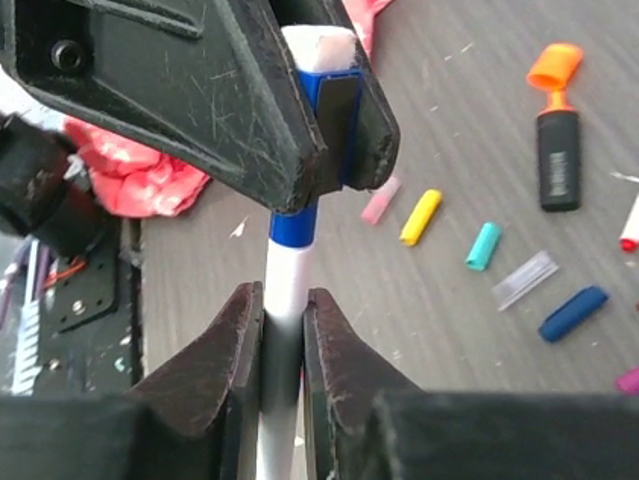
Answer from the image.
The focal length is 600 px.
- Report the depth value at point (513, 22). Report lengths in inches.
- 19.5 in
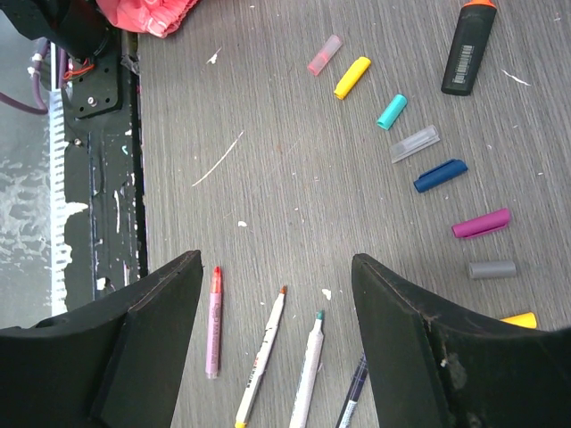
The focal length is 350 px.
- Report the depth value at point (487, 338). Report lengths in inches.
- 2.1 in
